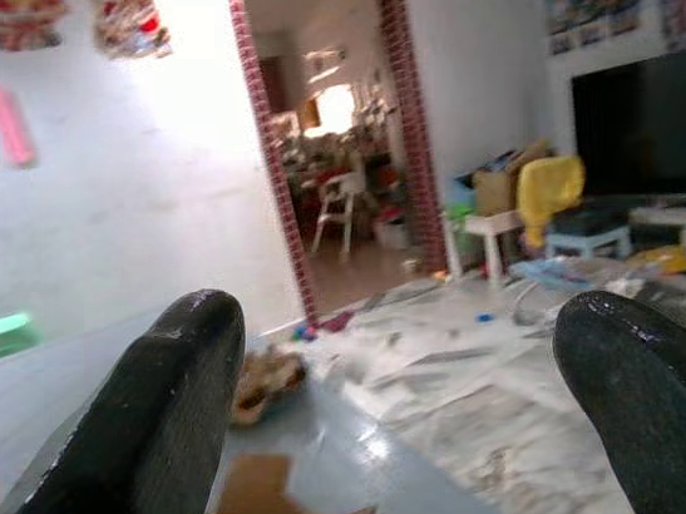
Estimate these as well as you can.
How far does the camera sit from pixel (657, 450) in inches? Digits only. 2.7
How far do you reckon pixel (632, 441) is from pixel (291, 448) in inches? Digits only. 14.5
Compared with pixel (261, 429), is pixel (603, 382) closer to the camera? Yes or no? Yes.
